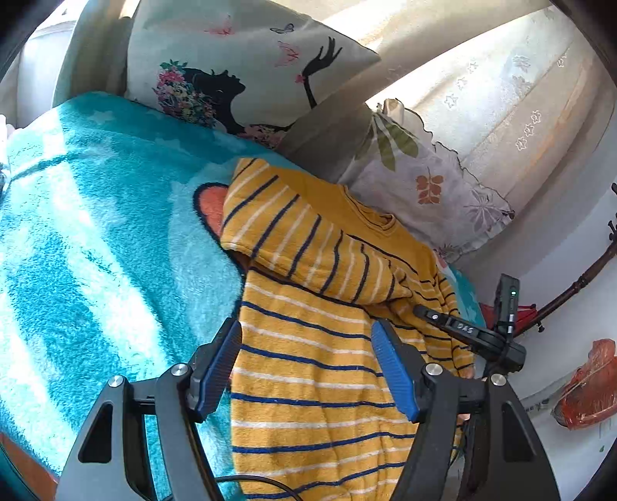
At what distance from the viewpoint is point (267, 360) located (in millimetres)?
183

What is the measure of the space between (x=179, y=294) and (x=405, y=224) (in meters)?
0.488

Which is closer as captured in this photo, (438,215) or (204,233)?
(204,233)

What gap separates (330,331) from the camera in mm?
245

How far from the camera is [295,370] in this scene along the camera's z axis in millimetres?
190

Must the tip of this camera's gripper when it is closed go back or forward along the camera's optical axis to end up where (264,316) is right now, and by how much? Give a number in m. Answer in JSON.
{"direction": "forward", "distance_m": 0.081}

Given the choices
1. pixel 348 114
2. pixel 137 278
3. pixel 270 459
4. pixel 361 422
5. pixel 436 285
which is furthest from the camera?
pixel 436 285

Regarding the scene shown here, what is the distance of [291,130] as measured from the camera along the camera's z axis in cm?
41.7

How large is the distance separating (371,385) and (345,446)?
7.0cm

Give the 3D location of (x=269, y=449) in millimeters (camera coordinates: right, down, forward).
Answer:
(-27, 138, 129)

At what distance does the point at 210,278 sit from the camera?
8.22 inches

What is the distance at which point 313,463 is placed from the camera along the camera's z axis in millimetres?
138

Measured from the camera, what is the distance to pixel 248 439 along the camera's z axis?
12.9cm

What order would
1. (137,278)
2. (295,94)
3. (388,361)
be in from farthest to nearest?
(295,94) → (137,278) → (388,361)

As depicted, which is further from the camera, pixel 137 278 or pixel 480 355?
pixel 480 355

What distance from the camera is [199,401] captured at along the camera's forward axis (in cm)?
6.1

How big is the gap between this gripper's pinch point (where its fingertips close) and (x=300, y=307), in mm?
108

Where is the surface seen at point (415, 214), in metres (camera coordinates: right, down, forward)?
(0.244, -0.100, 0.491)

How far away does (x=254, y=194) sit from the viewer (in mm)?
267

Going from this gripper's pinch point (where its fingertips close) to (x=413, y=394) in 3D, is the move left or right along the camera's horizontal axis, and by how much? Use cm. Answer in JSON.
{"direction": "right", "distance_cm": 3.6}

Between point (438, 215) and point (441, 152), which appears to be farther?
point (438, 215)

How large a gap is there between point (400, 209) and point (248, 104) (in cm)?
37.1

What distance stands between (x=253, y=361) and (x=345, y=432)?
0.115 meters

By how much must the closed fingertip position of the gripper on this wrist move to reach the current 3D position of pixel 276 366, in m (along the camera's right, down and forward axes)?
(-0.025, 0.056, 0.053)

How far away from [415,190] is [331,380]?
404 mm

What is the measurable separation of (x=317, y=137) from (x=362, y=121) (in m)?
0.096

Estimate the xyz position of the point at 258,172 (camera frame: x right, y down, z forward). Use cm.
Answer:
(-6.3, -11.2, 28.8)
